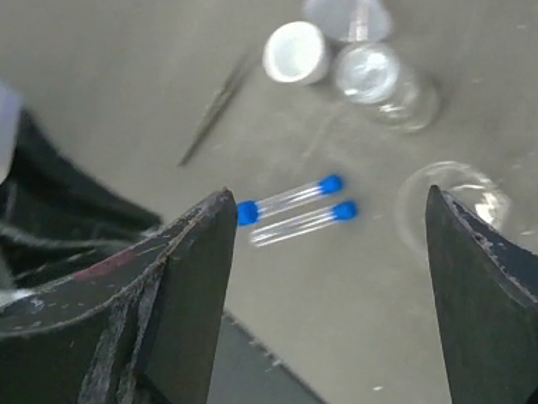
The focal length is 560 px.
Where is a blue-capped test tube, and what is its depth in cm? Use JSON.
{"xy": [290, 228], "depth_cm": 42.6}
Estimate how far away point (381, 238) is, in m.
0.397
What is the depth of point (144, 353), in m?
0.079
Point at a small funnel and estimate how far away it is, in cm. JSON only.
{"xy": [349, 12], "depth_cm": 41.6}
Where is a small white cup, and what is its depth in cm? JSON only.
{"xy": [295, 54], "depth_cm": 41.8}
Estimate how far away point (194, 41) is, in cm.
49.8
